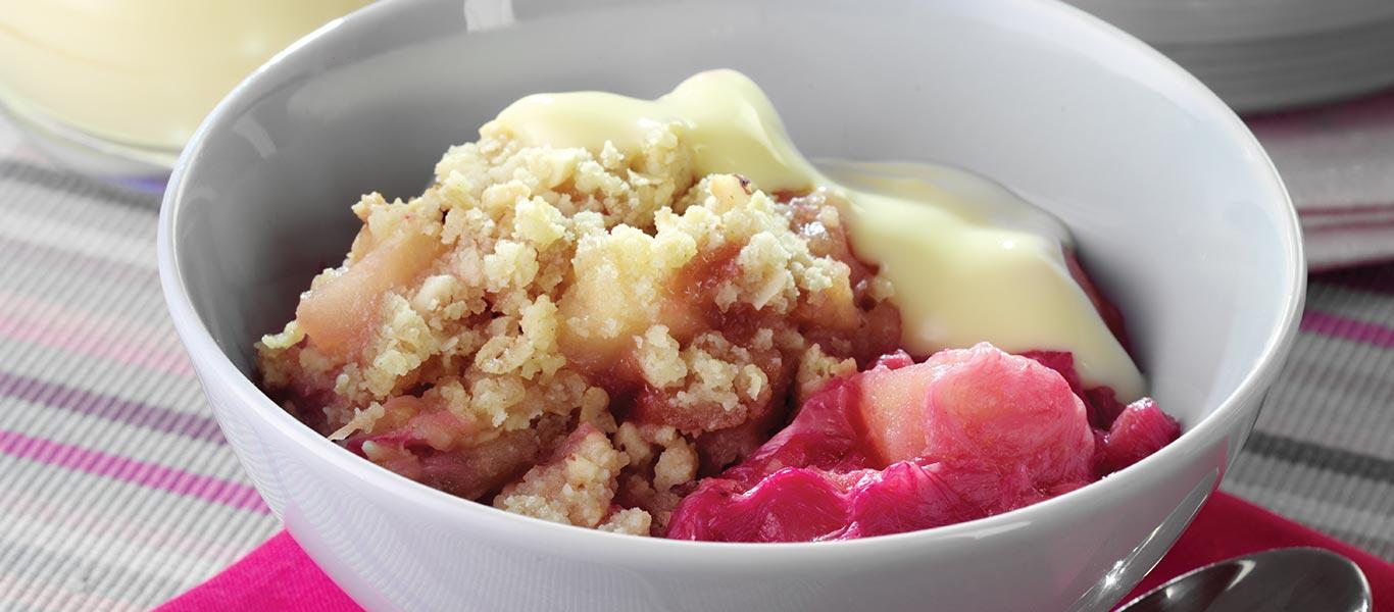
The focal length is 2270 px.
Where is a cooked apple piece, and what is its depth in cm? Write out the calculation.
Pixel: (362, 293)
Edges: (309, 341), (429, 235)
Size in pixels = sqrt((429 - 309)^2 + (341 - 235)^2) = 160 px
Real size ≈ 1.9 cm
Distance from the camera = focal length * real size / size in pixels = 2270 * 1.9 / 160 = 27.0 cm
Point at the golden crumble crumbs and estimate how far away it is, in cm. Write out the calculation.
Pixel: (575, 329)
Edges: (262, 357), (887, 290)
Size in pixels = sqrt((887 - 262)^2 + (357 - 290)^2) = 629 px
Real size ≈ 7.6 cm
Distance from the camera = focal length * real size / size in pixels = 2270 * 7.6 / 629 = 27.4 cm
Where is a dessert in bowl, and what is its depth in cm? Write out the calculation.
Pixel: (709, 335)
Edges: (305, 300), (1135, 369)
Size in pixels = sqrt((1135 - 305)^2 + (369 - 300)^2) = 833 px
Real size ≈ 10.1 cm
Distance from the camera = focal length * real size / size in pixels = 2270 * 10.1 / 833 = 27.5 cm
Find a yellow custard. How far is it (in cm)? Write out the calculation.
Pixel: (888, 220)
Edges: (526, 98), (1139, 376)
Size in pixels = sqrt((1139 - 526)^2 + (376 - 98)^2) = 673 px
Real size ≈ 8.9 cm
Distance from the camera = focal length * real size / size in pixels = 2270 * 8.9 / 673 = 30.0 cm
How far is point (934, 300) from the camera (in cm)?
29.4
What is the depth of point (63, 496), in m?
0.331
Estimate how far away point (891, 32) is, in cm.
32.9
